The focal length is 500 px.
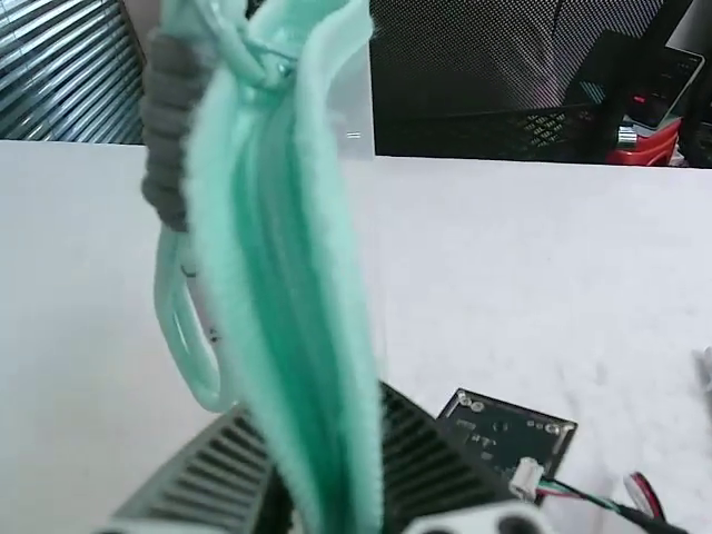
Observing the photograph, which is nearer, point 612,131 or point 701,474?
point 701,474

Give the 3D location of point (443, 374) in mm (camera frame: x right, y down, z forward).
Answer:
(51, 63, 301)

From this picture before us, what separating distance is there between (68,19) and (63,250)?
62.3 centimetres

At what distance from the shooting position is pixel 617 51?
0.68m

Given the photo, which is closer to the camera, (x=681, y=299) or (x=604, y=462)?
(x=604, y=462)

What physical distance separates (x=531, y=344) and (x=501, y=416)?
60mm

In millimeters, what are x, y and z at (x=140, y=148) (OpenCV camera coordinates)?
(-203, -113, 472)

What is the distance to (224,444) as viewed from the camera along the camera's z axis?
0.14 metres

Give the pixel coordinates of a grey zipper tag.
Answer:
(168, 134)

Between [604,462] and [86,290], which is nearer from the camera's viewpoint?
[604,462]

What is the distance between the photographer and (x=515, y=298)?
0.35 m

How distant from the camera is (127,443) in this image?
26.5cm

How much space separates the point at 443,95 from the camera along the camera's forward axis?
0.74 meters

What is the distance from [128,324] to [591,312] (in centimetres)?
30.5

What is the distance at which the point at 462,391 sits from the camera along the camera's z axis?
0.29 meters

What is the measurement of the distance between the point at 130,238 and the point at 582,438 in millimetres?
334

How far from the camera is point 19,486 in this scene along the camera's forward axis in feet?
0.81

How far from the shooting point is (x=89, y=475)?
252mm
